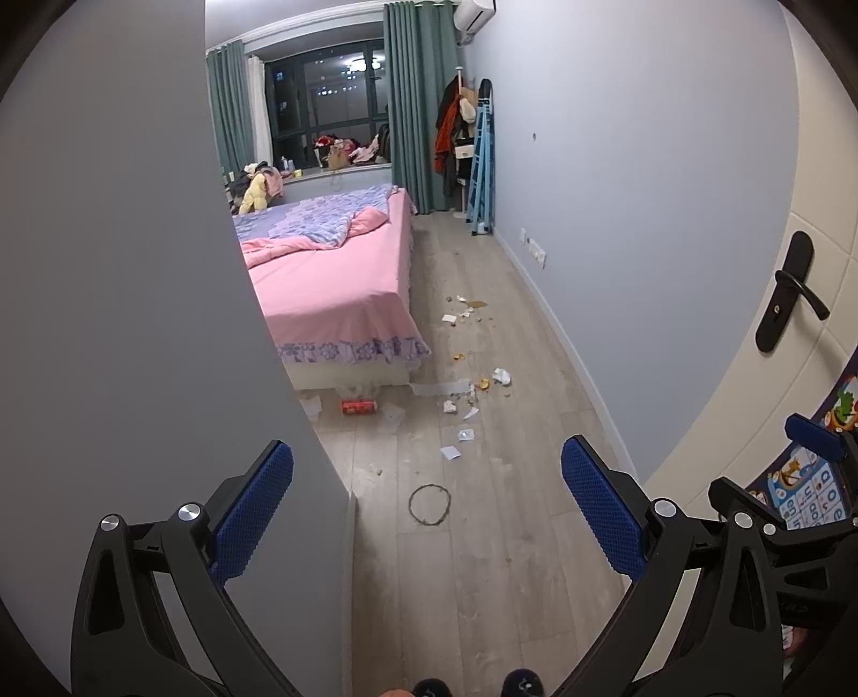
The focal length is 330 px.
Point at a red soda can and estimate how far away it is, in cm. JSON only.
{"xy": [360, 406], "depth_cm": 129.1}
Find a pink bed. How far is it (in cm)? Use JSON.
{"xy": [327, 284], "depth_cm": 120.3}
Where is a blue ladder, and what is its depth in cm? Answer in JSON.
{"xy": [481, 167], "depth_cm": 238.4}
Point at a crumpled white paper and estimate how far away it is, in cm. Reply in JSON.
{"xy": [502, 377], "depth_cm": 142.3}
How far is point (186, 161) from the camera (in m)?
0.282
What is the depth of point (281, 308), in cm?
111.0
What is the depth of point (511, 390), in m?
1.364
